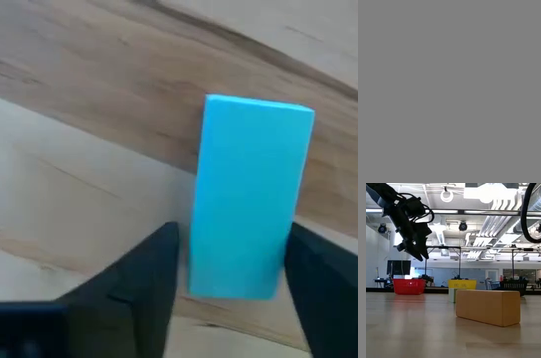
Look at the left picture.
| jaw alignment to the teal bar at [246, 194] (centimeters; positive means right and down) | (+0.2, -2.0) |
